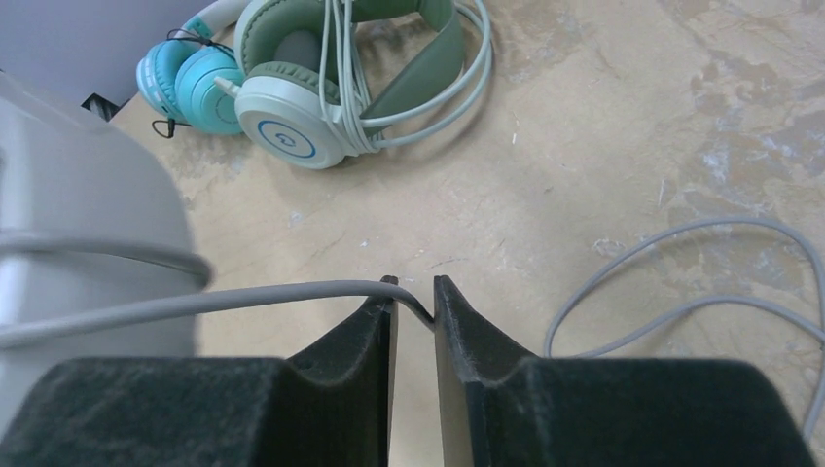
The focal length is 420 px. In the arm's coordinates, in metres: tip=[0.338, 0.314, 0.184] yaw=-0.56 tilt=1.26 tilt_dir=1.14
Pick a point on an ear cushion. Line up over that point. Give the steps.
Ear cushion: at (204, 102)
Spot straight below the gripper: (509, 335)
Gap right in the picture ≈ -0.258 m
Gap up in the picture ≈ 0.221 m
Picture right, in the arm's axes = (cos(yaw), sin(yaw)) = (cos(-0.56), sin(-0.56)) = (0.847, -0.531)
Picture up, in the arm's axes = (-sin(yaw), cos(yaw)) = (0.531, 0.847)
Move = gap right × picture right + gap up × picture up = -0.258 × (0.847, -0.531) + 0.221 × (0.531, 0.847) = (-0.101, 0.324) m
Target = tip + move = (0.338, 0.314) + (-0.101, 0.324) = (0.237, 0.638) m
Length of the move = √((-0.101)² + 0.324²) = 0.339 m
Lined up already (within 0.02 m)? 0.339 ≥ 0.02, so no
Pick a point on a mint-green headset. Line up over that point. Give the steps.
Mint-green headset: at (307, 111)
Spot straight below the gripper: (509, 335)
Gap right in the picture ≈ -0.124 m
Gap up in the picture ≈ 0.163 m
Picture right, in the arm's axes = (cos(yaw), sin(yaw)) = (cos(-0.56), sin(-0.56)) = (0.847, -0.531)
Picture up, in the arm's axes = (-sin(yaw), cos(yaw)) = (0.531, 0.847)
Move = gap right × picture right + gap up × picture up = -0.124 × (0.847, -0.531) + 0.163 × (0.531, 0.847) = (-0.018, 0.204) m
Target = tip + move = (0.338, 0.314) + (-0.018, 0.204) = (0.320, 0.518) m
Length of the move = √((-0.018)² + 0.204²) = 0.205 m
Lined up already (within 0.02 m)? 0.205 ≥ 0.02, so no
